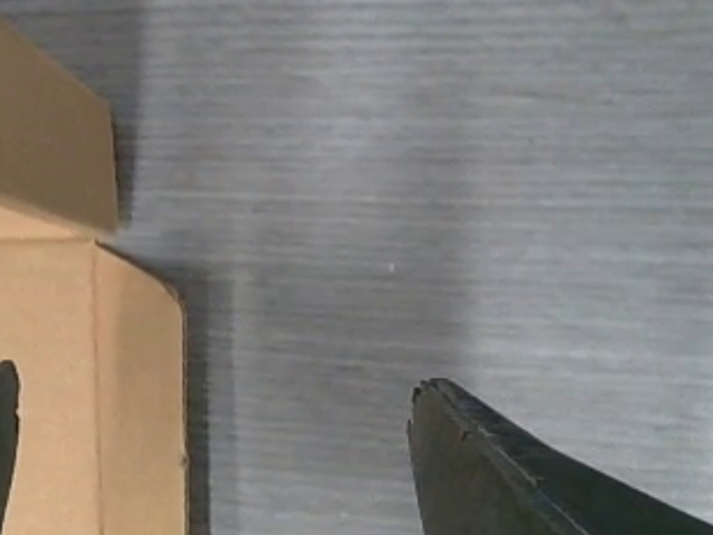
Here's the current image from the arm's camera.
As far as I can tell, point (524, 155) is 19.4 centimeters from the camera.
The range from the camera to point (74, 95) is 17.6 centimeters.
The depth at point (63, 529) is 20.7 centimeters.
From the viewpoint of this photo, point (266, 340) is 20.0 centimeters away.
The image puts point (363, 160) at a depth of 19.6 centimeters.
The distance between the lens and point (351, 176) is 19.7 centimeters.
